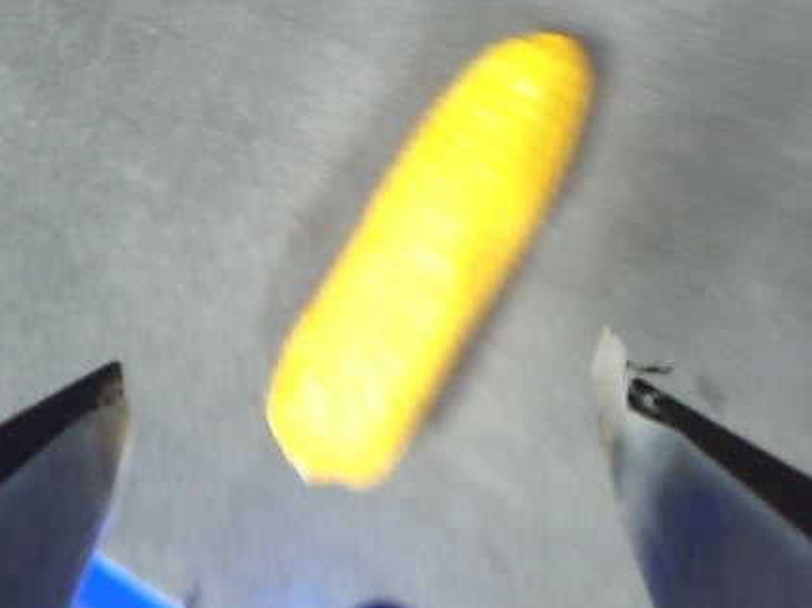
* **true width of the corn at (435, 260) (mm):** 43
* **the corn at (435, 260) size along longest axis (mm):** 138
